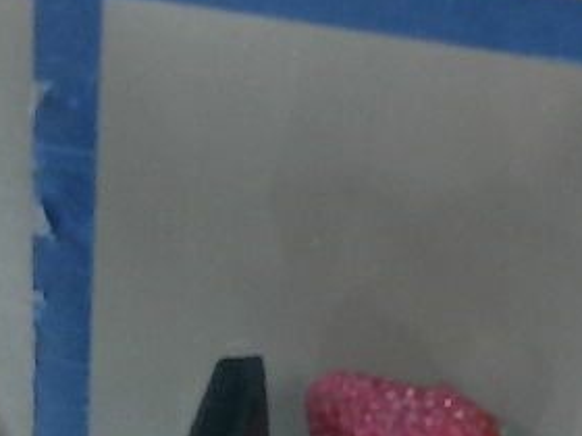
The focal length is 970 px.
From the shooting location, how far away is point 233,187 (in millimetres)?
150

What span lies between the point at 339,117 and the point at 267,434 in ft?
0.172

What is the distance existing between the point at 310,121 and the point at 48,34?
0.130ft

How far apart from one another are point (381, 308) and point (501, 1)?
2.09 inches

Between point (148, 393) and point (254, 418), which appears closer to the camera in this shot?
point (254, 418)

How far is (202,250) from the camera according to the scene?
0.156 m

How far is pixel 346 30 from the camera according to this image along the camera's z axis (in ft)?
0.449

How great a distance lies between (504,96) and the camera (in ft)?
0.453

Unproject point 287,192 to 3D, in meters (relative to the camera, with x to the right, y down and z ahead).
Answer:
(0.000, -0.004, 0.149)

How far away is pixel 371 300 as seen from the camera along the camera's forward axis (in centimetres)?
15.6

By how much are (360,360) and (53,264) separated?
0.052m

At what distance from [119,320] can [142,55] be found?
4.6 cm

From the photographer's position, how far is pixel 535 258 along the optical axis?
149 millimetres

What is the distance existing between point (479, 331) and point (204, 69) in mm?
60

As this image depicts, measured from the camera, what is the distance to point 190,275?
158mm

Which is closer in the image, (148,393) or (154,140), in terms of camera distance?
(154,140)

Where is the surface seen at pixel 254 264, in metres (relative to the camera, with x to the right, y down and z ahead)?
(-0.006, 0.007, 0.156)

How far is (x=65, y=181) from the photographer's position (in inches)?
6.04

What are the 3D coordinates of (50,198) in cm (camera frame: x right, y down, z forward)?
(-3.7, -0.3, 15.5)

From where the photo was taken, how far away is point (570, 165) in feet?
0.464

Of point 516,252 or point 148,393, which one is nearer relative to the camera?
point 516,252
